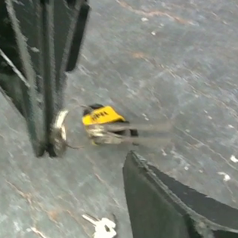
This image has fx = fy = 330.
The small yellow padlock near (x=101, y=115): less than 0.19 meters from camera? no
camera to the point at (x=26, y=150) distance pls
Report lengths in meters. 0.453 meters or so.
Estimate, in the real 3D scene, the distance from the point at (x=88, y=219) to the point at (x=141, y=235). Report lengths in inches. Approximately 10.4 inches.
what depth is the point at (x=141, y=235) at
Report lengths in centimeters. The point at (x=141, y=235) sits about 12.0 centimeters away.
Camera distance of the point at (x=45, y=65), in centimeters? Maybe 16.0 centimeters.
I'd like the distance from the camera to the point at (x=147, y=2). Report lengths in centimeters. 62.6 centimeters, roughly.
